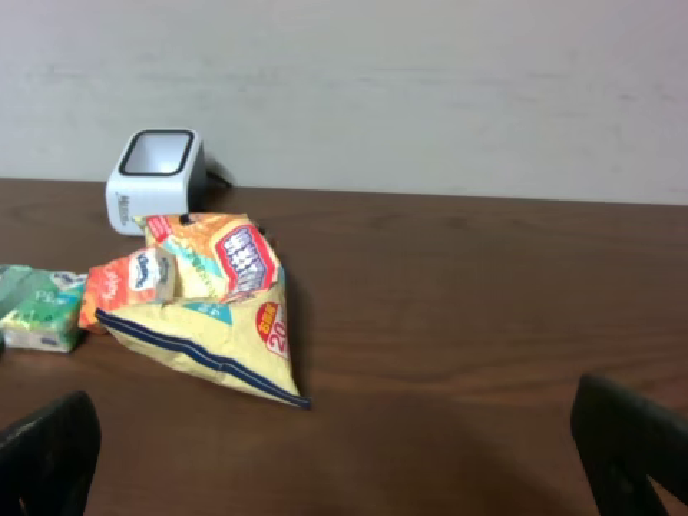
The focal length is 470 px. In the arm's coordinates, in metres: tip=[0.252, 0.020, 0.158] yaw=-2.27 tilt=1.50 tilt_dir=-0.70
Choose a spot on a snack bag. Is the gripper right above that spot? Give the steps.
Snack bag: at (131, 281)
Where the gripper would land: below the image
Error right in the image: about -0.149 m
Error up in the image: about 0.229 m
Image right, in the arm's axes = (cos(yaw), sin(yaw)) = (cos(-2.27), sin(-2.27)) = (-0.644, -0.765)
Image up, in the arm's axes = (-sin(yaw), cos(yaw)) = (0.765, -0.644)
Move = error right * image right + error up * image up = -0.149 * (-0.644, -0.765) + 0.229 * (0.765, -0.644) = (0.271, -0.033) m
Target = tip + move = (0.252, 0.020) + (0.271, -0.033) = (0.523, -0.013) m
Length of the move = sqrt(0.271^2 + (-0.033)^2) = 0.273 m
Lined up (within 0.02 m)? 0.273 >= 0.02, so no
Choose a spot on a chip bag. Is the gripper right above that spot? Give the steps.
Chip bag: at (212, 334)
Where the gripper would land: below the image
Error right in the image: about -0.069 m
Error up in the image: about 0.154 m
Image right, in the arm's axes = (cos(yaw), sin(yaw)) = (cos(-2.27), sin(-2.27)) = (-0.644, -0.765)
Image up, in the arm's axes = (-sin(yaw), cos(yaw)) = (0.765, -0.644)
Move = error right * image right + error up * image up = -0.069 * (-0.644, -0.765) + 0.154 * (0.765, -0.644) = (0.162, -0.046) m
Target = tip + move = (0.252, 0.020) + (0.162, -0.046) = (0.414, -0.026) m
Length of the move = sqrt(0.162^2 + (-0.046)^2) = 0.168 m
Lined up (within 0.02 m)? 0.168 >= 0.02, so no
